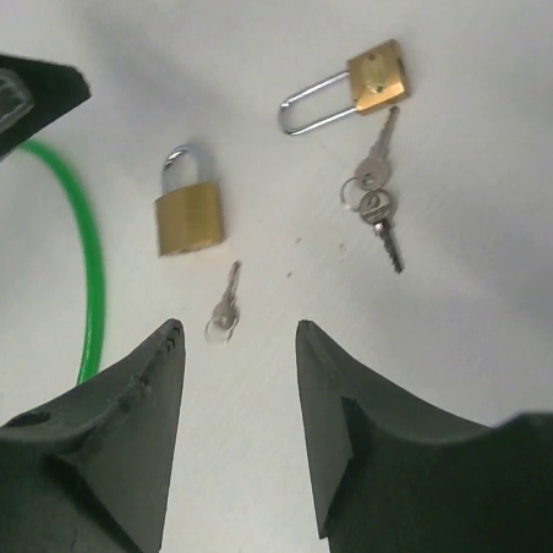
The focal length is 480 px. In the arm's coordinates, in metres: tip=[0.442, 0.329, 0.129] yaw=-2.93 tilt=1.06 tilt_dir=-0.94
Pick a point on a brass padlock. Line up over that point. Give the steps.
Brass padlock: pixel (190, 226)
Spot straight below the gripper: (377, 317)
Offset right in the picture ~ -0.113 m
Offset up in the picture ~ 0.053 m
Picture right, in the arm's axes = (cos(yaw), sin(yaw)) = (cos(-2.93), sin(-2.93)) = (-0.978, -0.210)
Picture up, in the arm's axes = (-sin(yaw), cos(yaw)) = (0.210, -0.978)
Move = offset right * picture right + offset up * picture up = -0.113 * (-0.978, -0.210) + 0.053 * (0.210, -0.978) = (0.122, -0.028) m
Target = tip + move = (0.442, 0.329) + (0.122, -0.028) = (0.564, 0.301) m
Distance to move = sqrt(0.122**2 + (-0.028)**2) = 0.125 m
Lined up already (within 0.02 m)? 0.125 >= 0.02, so no
